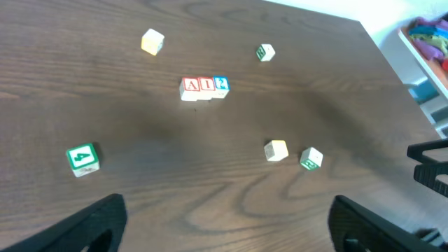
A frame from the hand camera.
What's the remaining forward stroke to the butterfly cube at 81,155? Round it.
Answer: Approximately 0.17 meters.
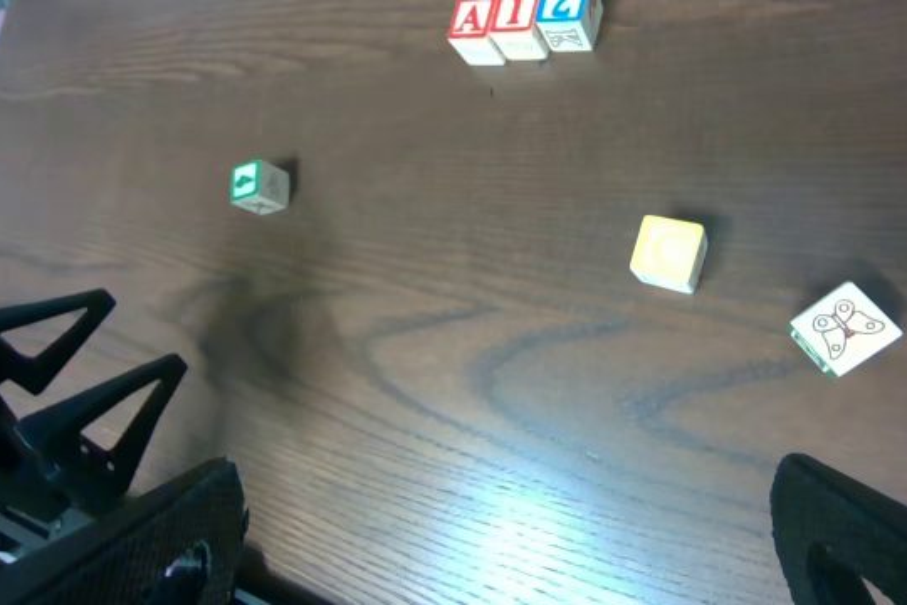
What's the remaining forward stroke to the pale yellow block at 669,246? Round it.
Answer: Approximately 0.18 meters.
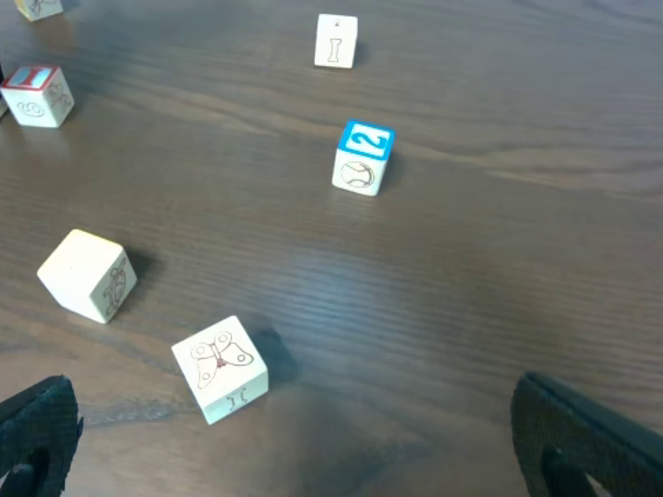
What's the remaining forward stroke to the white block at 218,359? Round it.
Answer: Approximately 0.08 meters.
